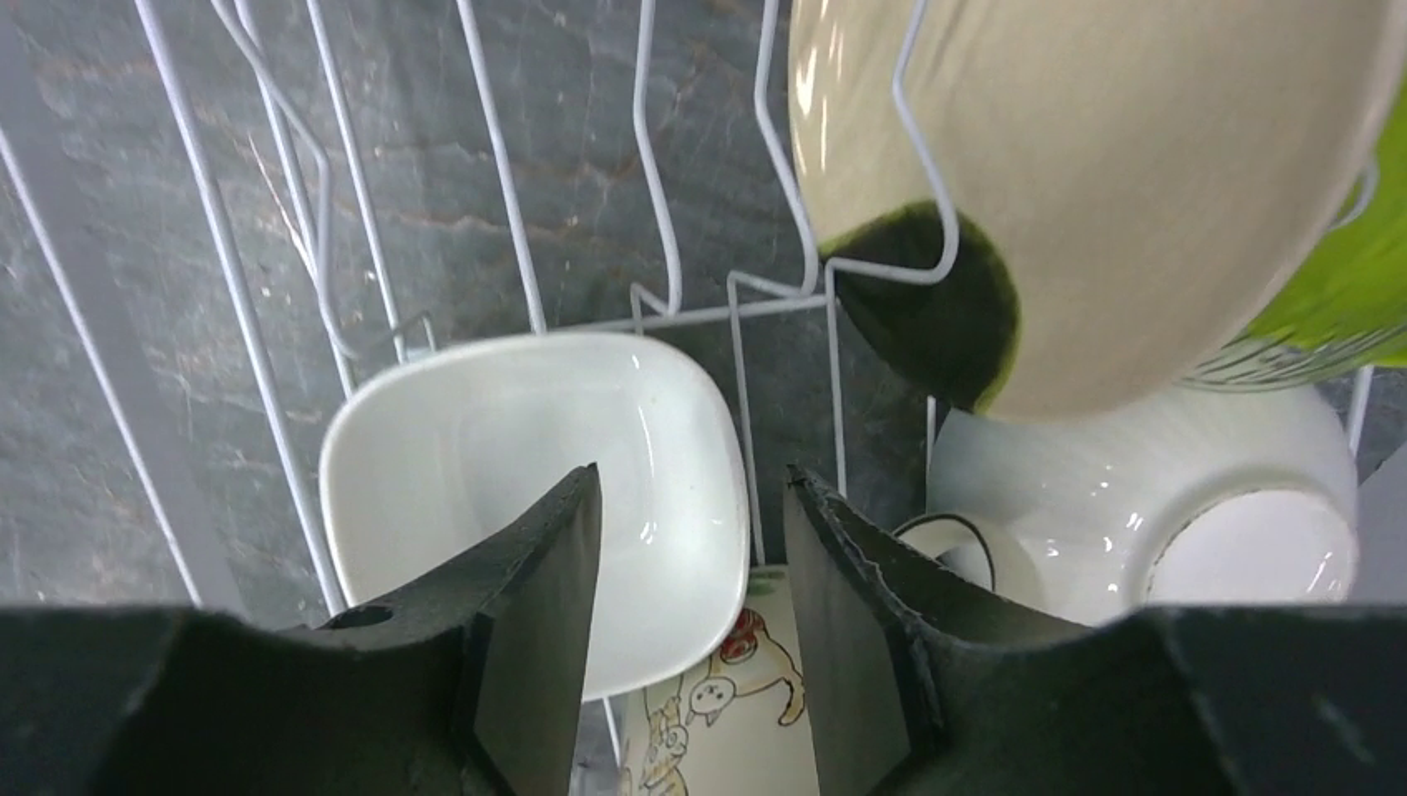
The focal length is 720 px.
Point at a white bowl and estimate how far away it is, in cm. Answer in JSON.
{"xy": [1180, 498], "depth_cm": 17.5}
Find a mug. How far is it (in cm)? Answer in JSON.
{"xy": [715, 728], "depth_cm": 17.9}
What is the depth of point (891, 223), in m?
0.202
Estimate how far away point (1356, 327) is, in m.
0.154
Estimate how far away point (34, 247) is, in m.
0.226
